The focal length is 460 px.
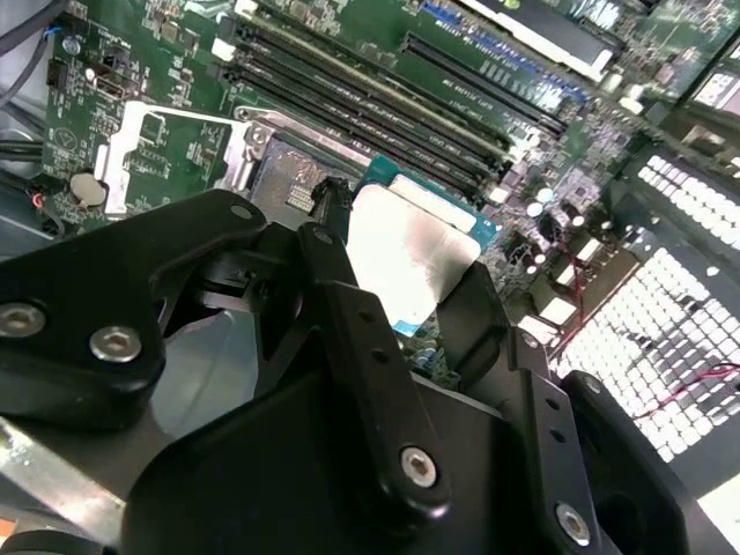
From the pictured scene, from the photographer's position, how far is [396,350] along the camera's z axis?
84 mm

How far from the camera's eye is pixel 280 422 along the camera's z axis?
6.9 centimetres

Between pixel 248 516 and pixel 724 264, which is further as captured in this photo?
pixel 724 264

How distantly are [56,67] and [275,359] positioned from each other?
220 mm

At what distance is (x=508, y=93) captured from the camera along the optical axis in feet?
0.732

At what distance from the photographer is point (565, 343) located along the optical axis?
0.844 feet

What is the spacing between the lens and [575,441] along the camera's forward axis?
8.8 centimetres

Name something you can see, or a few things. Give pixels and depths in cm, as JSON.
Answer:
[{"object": "green motherboard", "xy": [175, 128], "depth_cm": 24.3}, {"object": "cpu", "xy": [411, 248], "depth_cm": 14.9}]

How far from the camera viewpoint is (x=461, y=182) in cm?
24.6

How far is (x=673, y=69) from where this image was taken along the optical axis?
21.5 centimetres

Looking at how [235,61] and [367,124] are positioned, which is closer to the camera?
[235,61]

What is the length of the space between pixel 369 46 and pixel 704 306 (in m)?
0.186

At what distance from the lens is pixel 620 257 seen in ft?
0.798

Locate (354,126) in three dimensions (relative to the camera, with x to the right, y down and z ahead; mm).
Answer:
(-7, -75, 234)

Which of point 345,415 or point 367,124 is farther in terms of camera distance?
point 367,124

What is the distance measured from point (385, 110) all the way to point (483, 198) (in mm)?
68

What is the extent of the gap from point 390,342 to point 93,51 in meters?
0.234

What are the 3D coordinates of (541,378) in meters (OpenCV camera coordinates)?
(0.039, 0.024, 0.102)
